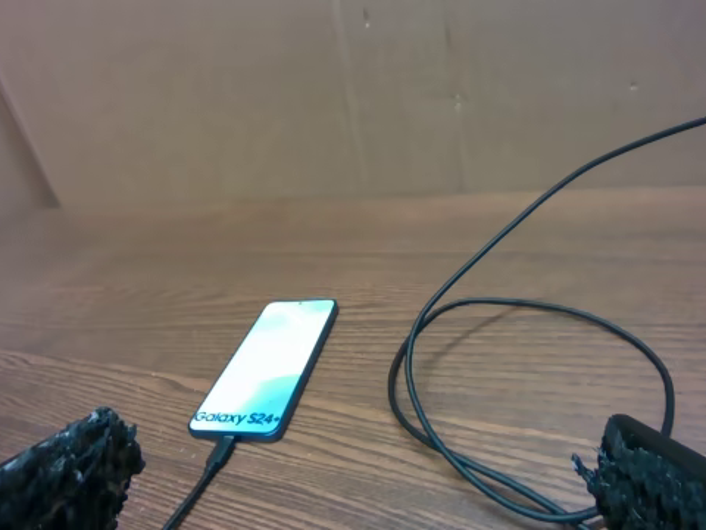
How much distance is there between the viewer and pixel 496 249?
484mm

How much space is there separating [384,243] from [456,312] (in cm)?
16.4

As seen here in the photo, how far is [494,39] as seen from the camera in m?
0.530

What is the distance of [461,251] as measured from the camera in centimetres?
50.0

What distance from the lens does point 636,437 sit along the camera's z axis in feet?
0.268

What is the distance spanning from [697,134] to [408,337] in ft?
1.297

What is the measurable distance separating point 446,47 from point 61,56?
644mm

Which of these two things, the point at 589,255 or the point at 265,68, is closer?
the point at 589,255

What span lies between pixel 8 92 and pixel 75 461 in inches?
41.67

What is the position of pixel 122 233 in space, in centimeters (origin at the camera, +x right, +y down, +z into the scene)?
(-36.6, -5.1, 77.2)

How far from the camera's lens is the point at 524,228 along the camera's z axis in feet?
1.675

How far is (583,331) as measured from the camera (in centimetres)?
35.5

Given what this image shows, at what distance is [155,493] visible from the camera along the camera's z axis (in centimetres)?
31.6

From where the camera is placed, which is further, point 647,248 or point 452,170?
point 452,170

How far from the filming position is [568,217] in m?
0.509

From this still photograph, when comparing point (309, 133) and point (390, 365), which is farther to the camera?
point (309, 133)

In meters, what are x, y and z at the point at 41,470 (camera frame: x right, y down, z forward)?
(-0.046, 0.030, 0.071)

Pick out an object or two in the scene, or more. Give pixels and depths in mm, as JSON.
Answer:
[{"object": "table", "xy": [375, 248], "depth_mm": 544}]
